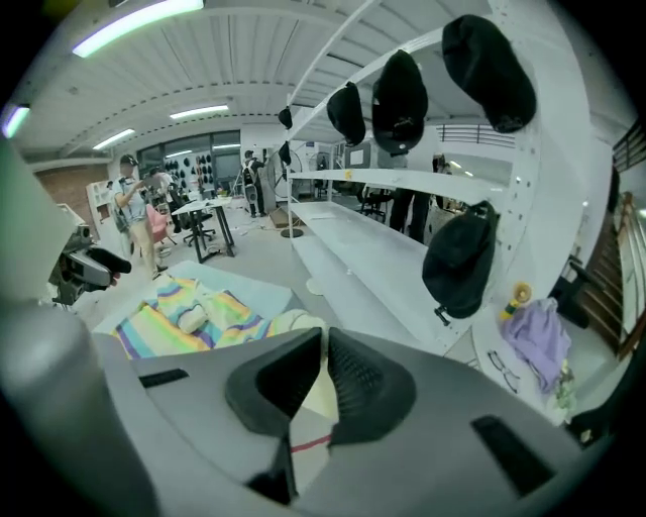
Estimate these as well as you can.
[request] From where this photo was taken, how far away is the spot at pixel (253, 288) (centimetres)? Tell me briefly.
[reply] The spot at pixel (253, 288) is at a depth of 48.6 cm.
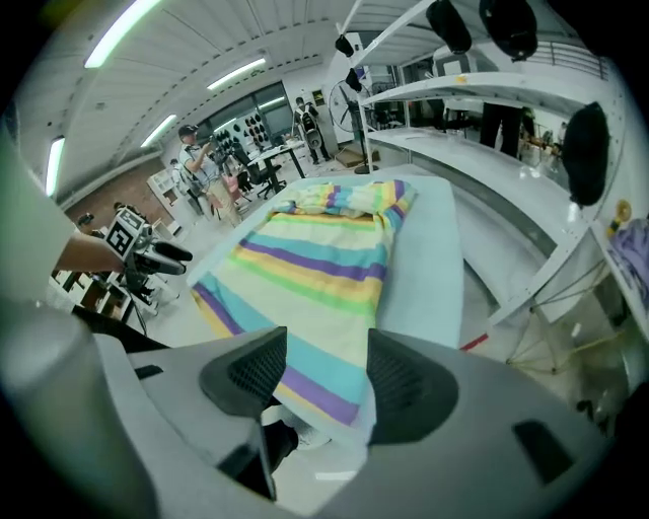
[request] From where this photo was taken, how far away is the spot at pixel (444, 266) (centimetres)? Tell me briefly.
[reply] The spot at pixel (444, 266) is at a depth of 20.0 cm.
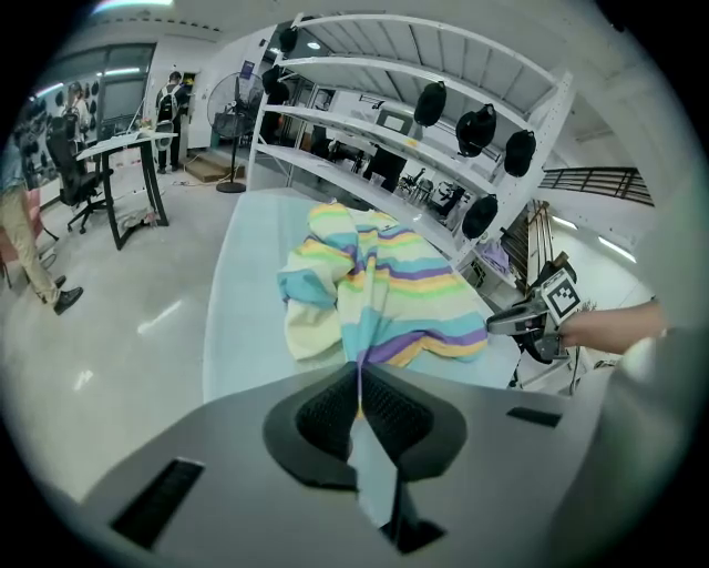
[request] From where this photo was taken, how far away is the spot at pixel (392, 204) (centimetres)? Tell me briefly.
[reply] The spot at pixel (392, 204) is at a depth of 105.8 cm.
